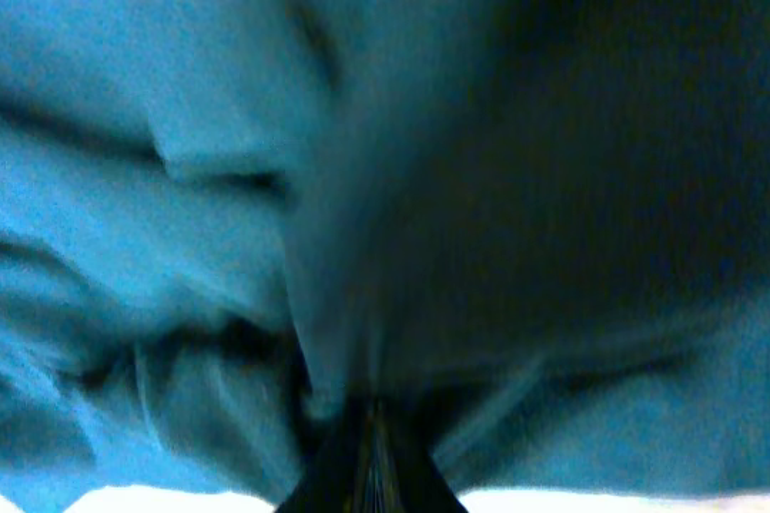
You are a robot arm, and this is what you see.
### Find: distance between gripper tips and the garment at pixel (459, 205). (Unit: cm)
5.2 centimetres

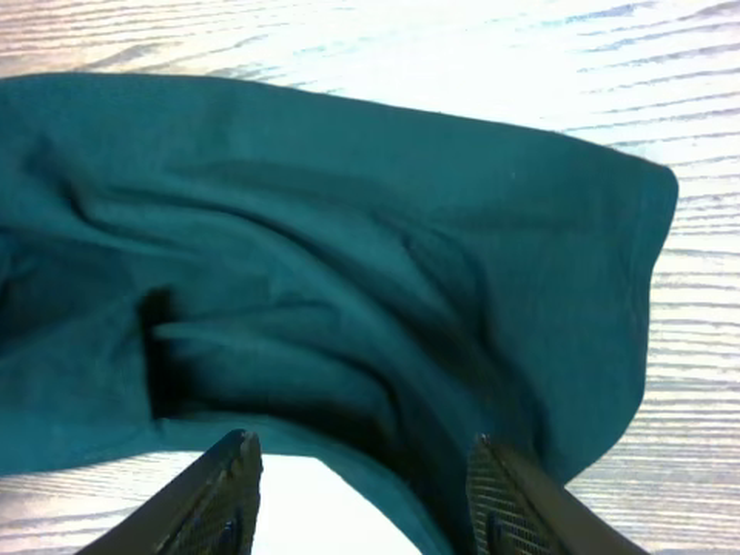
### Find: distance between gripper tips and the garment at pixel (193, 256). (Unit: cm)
22.4 centimetres

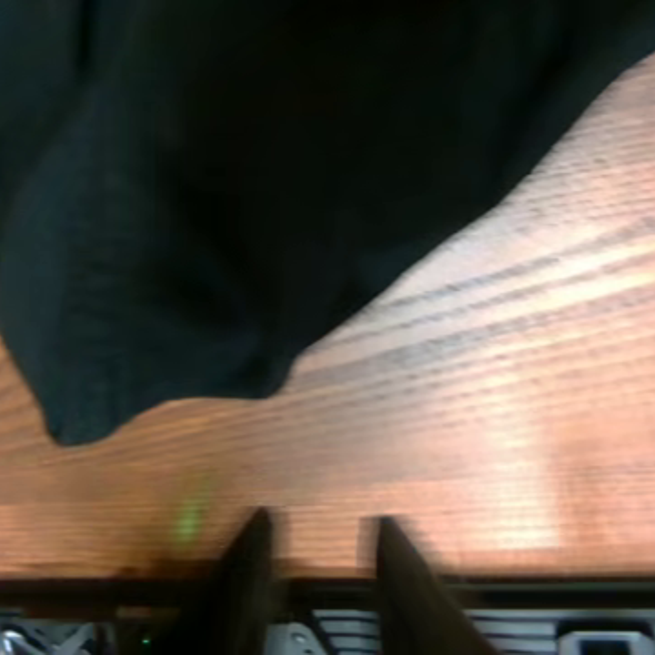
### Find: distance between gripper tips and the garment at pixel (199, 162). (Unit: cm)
12.4 centimetres

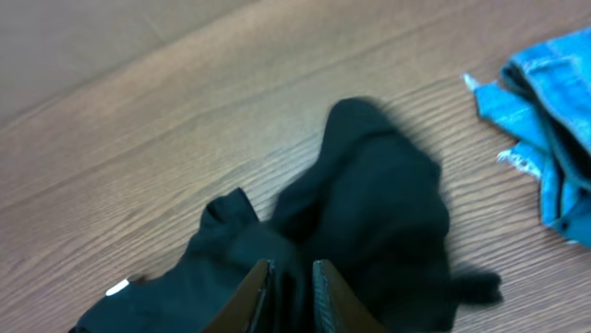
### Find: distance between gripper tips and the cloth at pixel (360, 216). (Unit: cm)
23.0 centimetres

